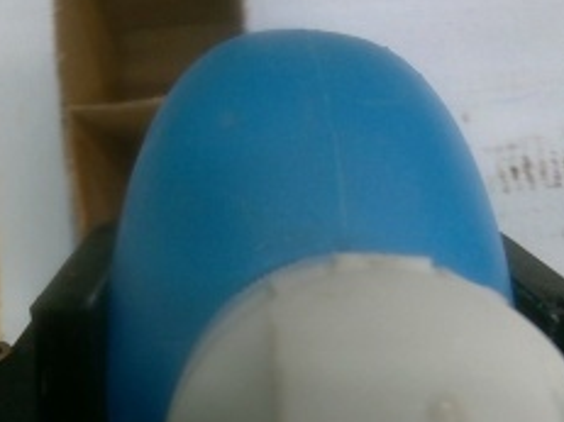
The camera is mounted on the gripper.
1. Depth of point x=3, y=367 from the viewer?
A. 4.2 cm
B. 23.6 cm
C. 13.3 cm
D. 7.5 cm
D.
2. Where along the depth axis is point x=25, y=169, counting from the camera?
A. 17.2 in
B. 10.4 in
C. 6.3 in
A.
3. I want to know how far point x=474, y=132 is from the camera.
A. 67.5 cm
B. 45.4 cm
B.
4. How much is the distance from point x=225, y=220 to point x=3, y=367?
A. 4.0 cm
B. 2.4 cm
A.
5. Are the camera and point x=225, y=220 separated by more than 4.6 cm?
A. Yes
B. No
A.
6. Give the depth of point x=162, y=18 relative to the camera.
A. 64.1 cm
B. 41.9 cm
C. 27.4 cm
B.
